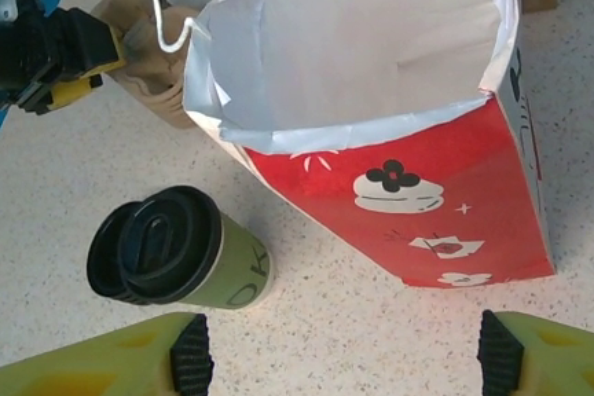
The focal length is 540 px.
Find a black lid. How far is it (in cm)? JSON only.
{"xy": [169, 241], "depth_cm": 38.4}
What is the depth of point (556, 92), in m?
0.435
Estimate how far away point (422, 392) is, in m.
0.380
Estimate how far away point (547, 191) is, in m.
0.404
